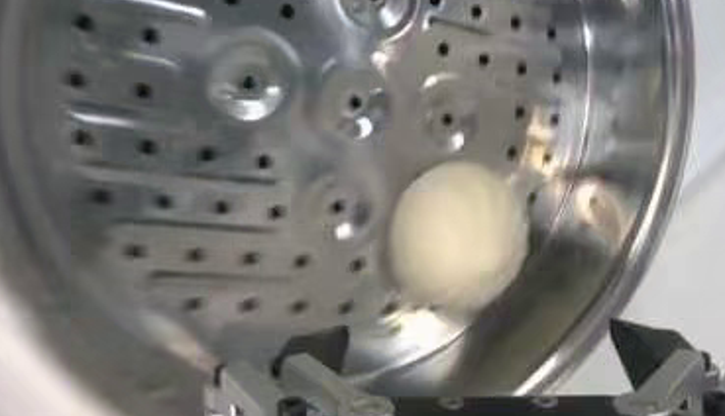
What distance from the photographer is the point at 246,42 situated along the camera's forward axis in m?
0.293

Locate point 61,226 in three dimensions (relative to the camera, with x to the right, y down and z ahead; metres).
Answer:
(-0.120, 0.007, 0.281)

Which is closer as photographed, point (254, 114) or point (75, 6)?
point (75, 6)

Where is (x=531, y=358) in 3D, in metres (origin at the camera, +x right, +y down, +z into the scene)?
(0.083, 0.073, 0.310)

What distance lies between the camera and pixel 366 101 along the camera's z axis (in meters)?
0.318

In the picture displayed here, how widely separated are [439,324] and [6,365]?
19.0 centimetres

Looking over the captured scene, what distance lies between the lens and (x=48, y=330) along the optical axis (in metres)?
0.239

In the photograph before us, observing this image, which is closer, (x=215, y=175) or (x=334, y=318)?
(x=215, y=175)

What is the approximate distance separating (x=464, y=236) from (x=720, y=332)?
0.289 meters

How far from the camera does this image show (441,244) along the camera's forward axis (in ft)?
1.030

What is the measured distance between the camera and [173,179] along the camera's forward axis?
296 millimetres

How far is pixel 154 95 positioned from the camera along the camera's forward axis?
28.5 cm

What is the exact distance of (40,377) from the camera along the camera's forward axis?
0.242 m

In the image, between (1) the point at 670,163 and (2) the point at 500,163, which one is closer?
(1) the point at 670,163

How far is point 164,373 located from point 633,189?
239 millimetres

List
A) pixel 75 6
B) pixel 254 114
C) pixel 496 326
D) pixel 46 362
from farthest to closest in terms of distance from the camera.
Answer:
pixel 496 326, pixel 254 114, pixel 75 6, pixel 46 362

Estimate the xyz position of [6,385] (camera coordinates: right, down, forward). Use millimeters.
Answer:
(-121, 61, 242)

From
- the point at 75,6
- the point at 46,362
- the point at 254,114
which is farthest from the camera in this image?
the point at 254,114

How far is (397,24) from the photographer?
0.314 metres

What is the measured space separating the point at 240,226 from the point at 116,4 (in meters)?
0.107

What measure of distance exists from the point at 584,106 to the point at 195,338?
236mm

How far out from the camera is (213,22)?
0.937 ft

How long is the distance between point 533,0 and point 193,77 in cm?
17.7
